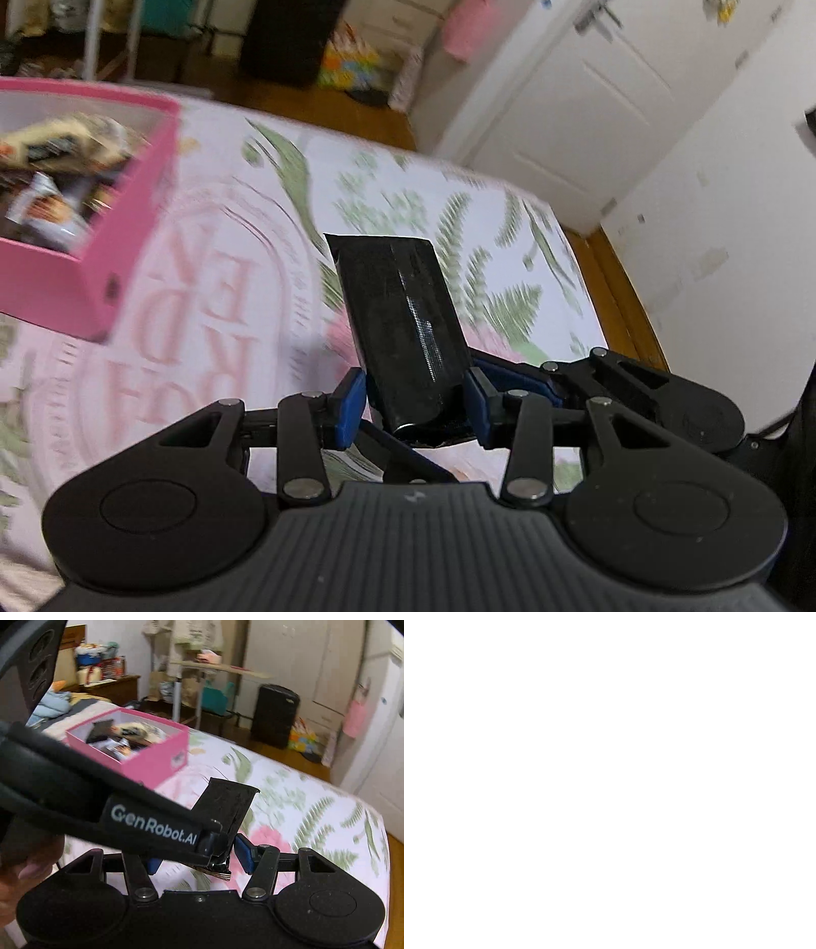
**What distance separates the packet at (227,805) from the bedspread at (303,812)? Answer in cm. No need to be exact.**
31 cm

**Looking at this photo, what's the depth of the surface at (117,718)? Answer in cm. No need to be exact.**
54 cm

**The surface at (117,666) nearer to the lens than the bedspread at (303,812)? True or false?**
False

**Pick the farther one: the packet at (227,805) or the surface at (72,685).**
The surface at (72,685)

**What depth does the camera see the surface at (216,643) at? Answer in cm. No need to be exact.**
132 cm

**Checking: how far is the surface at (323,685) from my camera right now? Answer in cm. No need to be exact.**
122 cm

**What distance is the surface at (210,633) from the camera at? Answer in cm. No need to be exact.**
122 cm

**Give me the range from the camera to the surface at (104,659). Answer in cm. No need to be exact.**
109 cm

